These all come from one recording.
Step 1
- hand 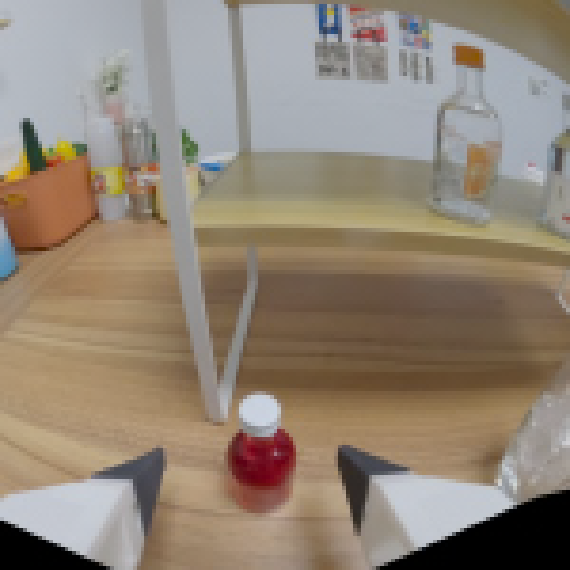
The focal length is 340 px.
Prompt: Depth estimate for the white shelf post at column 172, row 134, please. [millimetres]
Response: It's about 124 millimetres away.

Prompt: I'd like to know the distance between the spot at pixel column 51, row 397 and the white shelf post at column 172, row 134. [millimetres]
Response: About 260 millimetres apart.

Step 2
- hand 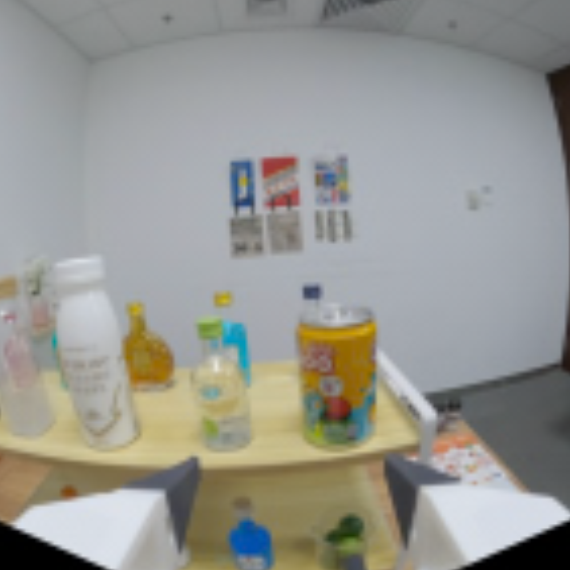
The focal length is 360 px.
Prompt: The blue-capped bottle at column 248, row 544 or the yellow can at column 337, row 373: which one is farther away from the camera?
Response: I think the blue-capped bottle.

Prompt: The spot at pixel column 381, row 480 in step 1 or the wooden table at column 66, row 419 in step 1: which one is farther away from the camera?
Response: The wooden table at column 66, row 419 in step 1 is farther.

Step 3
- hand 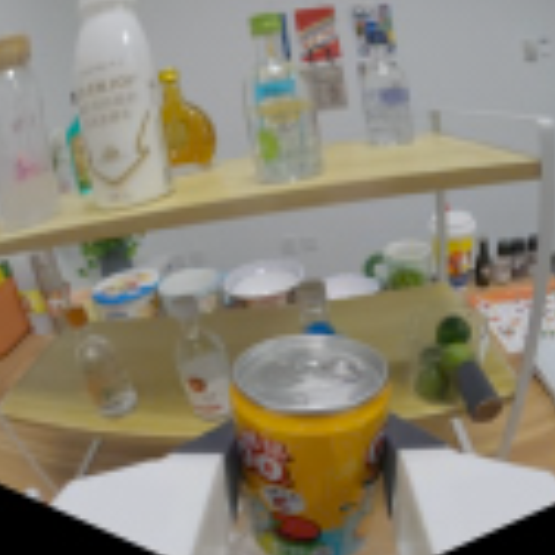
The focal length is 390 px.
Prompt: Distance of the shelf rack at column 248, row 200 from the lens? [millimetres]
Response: 188 millimetres.

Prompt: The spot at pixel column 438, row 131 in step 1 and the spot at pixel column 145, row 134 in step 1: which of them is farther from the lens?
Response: The spot at pixel column 145, row 134 in step 1.

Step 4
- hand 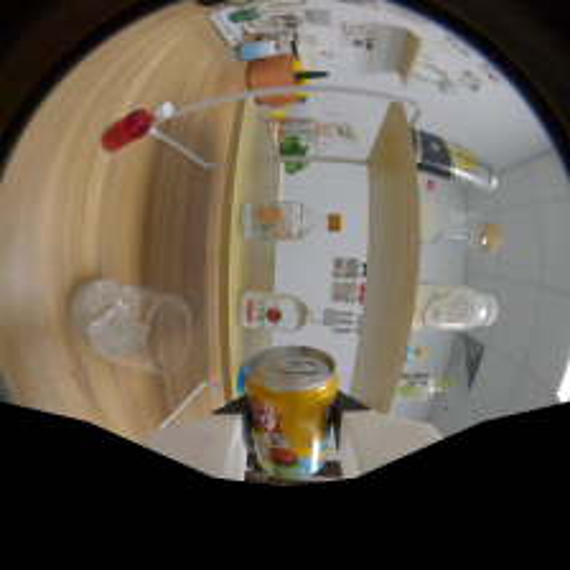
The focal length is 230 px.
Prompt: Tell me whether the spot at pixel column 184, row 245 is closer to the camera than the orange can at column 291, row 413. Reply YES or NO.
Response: NO

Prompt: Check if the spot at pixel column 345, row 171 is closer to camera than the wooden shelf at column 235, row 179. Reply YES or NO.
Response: NO

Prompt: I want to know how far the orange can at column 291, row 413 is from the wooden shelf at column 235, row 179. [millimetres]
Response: Just about 190 millimetres.

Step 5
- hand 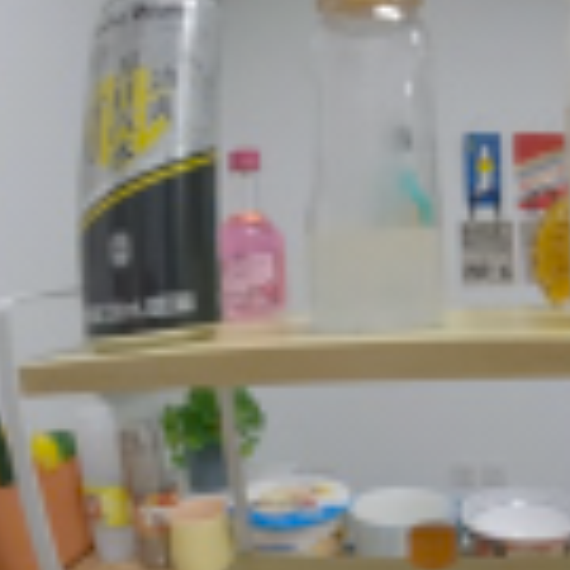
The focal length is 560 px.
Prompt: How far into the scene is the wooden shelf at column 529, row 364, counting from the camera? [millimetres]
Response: About 134 millimetres from the camera.

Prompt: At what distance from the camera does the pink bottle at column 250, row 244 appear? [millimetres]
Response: The pink bottle at column 250, row 244 sits about 297 millimetres away.

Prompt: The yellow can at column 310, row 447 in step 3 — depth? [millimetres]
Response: The yellow can at column 310, row 447 in step 3 sits about 93 millimetres away.

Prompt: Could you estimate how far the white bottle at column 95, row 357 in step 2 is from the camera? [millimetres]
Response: Estimated at 222 millimetres.

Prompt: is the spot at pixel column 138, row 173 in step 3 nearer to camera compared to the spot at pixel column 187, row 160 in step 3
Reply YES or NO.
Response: YES

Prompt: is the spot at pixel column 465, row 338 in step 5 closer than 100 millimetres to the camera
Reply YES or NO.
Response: NO

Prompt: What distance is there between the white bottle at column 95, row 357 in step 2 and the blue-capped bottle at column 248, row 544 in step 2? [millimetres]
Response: Approximately 213 millimetres.

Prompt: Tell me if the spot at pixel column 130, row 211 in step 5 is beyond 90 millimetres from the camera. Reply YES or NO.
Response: YES

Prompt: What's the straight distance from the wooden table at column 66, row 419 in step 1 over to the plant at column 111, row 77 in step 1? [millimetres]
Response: roughly 1314 millimetres

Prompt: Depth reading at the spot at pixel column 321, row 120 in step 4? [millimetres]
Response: 1165 millimetres from the camera.

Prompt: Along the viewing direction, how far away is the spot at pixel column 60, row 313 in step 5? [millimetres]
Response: 1296 millimetres or so.

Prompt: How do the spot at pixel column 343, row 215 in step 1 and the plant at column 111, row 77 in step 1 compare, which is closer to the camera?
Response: Pretty sure it's the spot at pixel column 343, row 215 in step 1.

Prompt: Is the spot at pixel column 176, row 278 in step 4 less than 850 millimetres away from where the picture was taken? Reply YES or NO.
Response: YES

